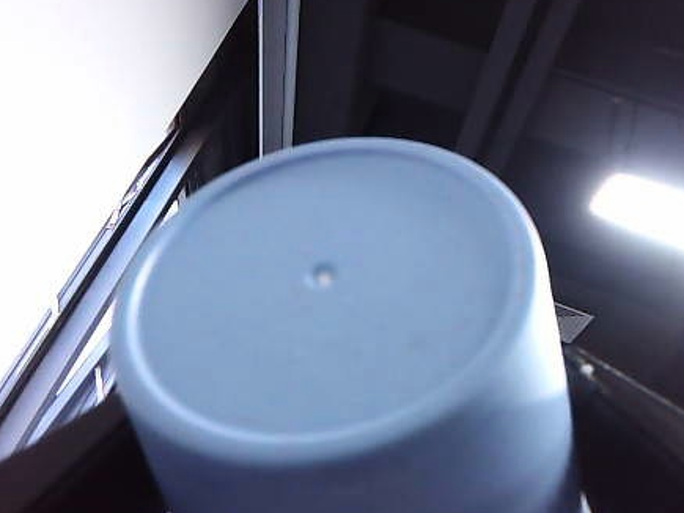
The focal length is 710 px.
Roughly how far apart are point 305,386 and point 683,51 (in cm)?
241.4

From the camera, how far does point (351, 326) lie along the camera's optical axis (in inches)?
3.55

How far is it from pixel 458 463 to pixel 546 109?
8.458 feet

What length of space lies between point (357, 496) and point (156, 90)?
148.8 cm

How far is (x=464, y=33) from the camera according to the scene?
95.31 inches

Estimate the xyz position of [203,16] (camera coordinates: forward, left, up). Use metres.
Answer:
(1.551, 0.300, 0.521)

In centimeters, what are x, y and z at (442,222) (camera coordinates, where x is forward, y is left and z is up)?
(9.9, -1.4, 0.5)

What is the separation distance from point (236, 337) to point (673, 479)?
0.060 meters

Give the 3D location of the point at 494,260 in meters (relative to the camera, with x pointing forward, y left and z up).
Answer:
(0.093, -0.020, -0.001)

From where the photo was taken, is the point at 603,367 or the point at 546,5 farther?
the point at 546,5

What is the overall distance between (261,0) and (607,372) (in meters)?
2.248

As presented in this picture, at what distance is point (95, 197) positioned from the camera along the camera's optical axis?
4.554 feet

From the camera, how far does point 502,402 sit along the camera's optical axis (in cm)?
8.5

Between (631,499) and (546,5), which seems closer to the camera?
(631,499)

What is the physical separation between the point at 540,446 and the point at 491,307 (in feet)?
0.063

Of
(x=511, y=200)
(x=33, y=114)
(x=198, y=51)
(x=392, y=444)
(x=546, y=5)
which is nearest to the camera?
(x=392, y=444)

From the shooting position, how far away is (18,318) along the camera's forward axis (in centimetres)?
128.6

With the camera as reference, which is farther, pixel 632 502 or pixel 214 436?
pixel 632 502

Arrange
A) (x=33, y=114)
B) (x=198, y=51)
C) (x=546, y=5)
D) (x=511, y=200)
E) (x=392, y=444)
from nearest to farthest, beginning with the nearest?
(x=392, y=444)
(x=511, y=200)
(x=33, y=114)
(x=198, y=51)
(x=546, y=5)

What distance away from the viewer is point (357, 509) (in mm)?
82

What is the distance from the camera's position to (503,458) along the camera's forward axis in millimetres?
87

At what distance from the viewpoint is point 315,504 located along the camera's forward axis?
0.081m

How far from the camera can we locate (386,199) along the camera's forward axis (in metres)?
0.103
